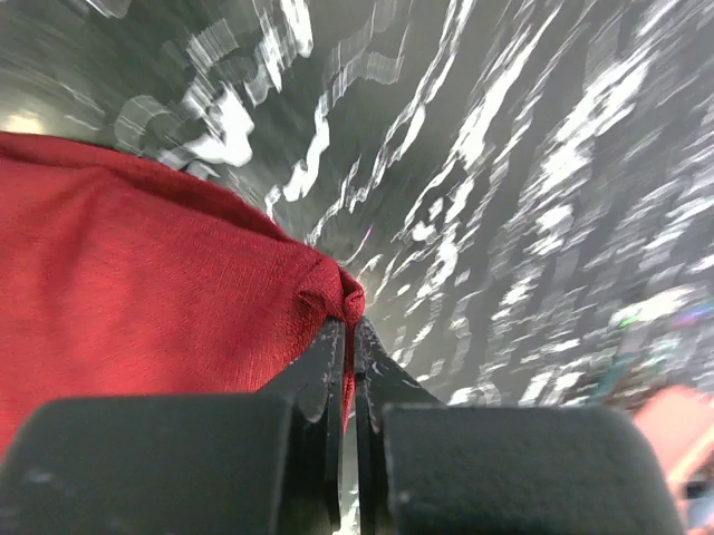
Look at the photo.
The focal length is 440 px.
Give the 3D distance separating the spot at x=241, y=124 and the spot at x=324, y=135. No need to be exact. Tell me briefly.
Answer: Looks like 56 mm.
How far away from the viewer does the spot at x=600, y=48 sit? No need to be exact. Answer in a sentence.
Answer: I'd say 396 mm.
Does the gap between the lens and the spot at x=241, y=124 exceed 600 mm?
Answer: no
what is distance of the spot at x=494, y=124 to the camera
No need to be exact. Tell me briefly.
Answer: Somewhere near 360 mm.
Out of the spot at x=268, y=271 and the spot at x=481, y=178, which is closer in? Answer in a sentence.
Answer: The spot at x=268, y=271 is closer to the camera.
